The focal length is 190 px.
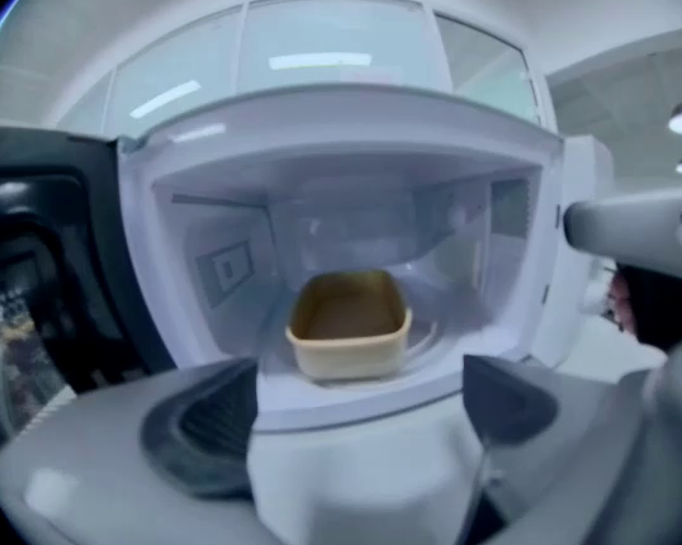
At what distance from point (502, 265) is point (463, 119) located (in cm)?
15.4

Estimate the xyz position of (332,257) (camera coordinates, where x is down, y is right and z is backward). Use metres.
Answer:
(-0.028, -0.016, -0.371)

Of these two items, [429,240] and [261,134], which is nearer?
[261,134]

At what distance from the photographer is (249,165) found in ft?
0.303

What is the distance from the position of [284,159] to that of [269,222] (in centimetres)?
25.2

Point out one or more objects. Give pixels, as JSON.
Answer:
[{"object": "beige food container", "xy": [350, 326]}]

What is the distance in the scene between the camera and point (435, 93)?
7.0cm

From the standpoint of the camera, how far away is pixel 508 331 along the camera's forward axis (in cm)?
16.3

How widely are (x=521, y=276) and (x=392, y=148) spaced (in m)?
0.170

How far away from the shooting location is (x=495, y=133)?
0.080m

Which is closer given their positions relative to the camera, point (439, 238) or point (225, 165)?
point (225, 165)

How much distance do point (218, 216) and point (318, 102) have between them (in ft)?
0.501

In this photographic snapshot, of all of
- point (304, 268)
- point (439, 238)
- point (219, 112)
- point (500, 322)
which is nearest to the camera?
point (219, 112)

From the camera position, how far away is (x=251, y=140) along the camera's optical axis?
7.7 cm

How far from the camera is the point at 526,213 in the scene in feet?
0.389

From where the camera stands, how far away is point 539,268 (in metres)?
0.123

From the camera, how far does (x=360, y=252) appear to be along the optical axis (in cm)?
37.2

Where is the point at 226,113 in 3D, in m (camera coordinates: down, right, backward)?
(-0.076, -0.058, -0.070)
